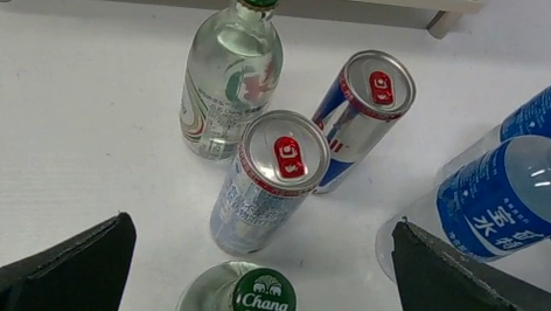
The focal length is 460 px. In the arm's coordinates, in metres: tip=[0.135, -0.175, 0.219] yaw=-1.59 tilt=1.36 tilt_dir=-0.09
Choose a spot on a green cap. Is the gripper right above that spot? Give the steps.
Green cap: pixel (264, 298)
Going straight down, the gripper lands at: (215, 285)
Offset right in the image: about 0.013 m
Offset up in the image: about -0.013 m
Image right, in the arm's axes = (cos(yaw), sin(yaw)) = (cos(-1.59), sin(-1.59)) = (-0.019, -1.000)
Image up, in the arm's axes = (-sin(yaw), cos(yaw)) = (1.000, -0.019)
Move = offset right * image right + offset up * image up = 0.013 * (-0.019, -1.000) + (-0.013) * (1.000, -0.019) = (-0.013, -0.013) m
Goal = tip + move = (0.135, -0.175) + (-0.013, -0.013) = (0.122, -0.188) m
Length of the move = sqrt((-0.013)^2 + (-0.013)^2) = 0.018 m
Lined up (within 0.02 m)? 0.018 < 0.02, so yes
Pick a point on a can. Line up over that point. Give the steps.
Can: pixel (283, 156)
Going straight down, the gripper lands at: (215, 285)
Offset right in the image: about 0.032 m
Offset up in the image: about 0.075 m
Image right, in the arm's axes = (cos(yaw), sin(yaw)) = (cos(-1.59), sin(-1.59)) = (-0.019, -1.000)
Image up, in the arm's axes = (-sin(yaw), cos(yaw)) = (1.000, -0.019)
Move = offset right * image right + offset up * image up = 0.032 * (-0.019, -1.000) + 0.075 * (1.000, -0.019) = (0.074, -0.033) m
Goal = tip + move = (0.135, -0.175) + (0.074, -0.033) = (0.209, -0.208) m
Length of the move = sqrt(0.074^2 + (-0.033)^2) = 0.081 m
Lined up already (within 0.02 m)? 0.081 >= 0.02, so no
